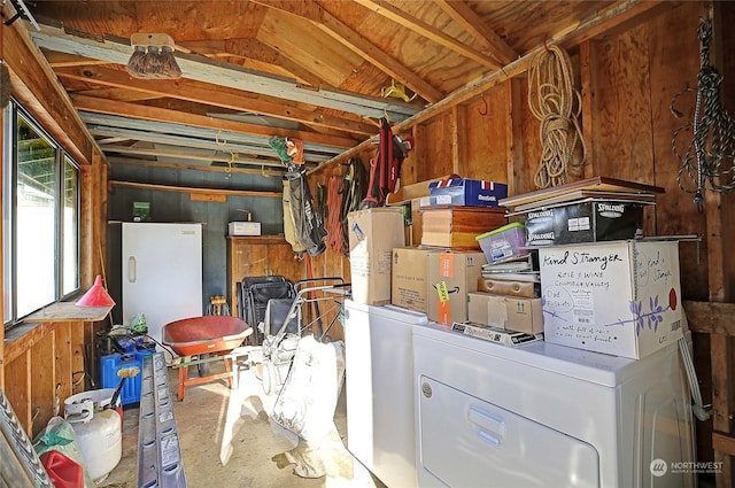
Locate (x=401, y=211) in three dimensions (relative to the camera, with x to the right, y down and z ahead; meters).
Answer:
(0.20, -0.19, 2.21)

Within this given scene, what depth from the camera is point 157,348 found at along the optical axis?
381cm

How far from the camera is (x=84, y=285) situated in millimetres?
3408

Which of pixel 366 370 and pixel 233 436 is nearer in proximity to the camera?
pixel 366 370

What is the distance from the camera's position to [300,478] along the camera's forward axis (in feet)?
7.27

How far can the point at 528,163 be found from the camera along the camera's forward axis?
7.16 feet

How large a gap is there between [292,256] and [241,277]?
31.1 inches

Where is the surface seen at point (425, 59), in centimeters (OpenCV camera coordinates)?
(38, -121, 240)

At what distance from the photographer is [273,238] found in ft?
17.3

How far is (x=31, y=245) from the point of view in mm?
2119

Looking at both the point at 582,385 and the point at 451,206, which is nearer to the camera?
the point at 582,385

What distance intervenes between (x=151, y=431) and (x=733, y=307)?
2099mm

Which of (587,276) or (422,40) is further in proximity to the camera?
(422,40)

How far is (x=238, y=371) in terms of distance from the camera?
4.02 m

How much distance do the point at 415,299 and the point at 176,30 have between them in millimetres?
2061

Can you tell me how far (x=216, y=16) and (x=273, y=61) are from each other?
506 millimetres

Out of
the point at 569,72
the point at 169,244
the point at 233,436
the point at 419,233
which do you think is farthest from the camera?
the point at 169,244

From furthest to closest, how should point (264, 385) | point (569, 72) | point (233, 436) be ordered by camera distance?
point (264, 385) > point (233, 436) > point (569, 72)

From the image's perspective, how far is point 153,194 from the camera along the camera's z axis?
491cm

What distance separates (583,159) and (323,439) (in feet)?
8.04

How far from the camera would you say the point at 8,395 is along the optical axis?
5.17ft

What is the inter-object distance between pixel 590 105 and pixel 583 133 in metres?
0.14

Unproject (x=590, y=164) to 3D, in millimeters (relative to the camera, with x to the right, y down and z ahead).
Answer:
(1098, -389, 1808)
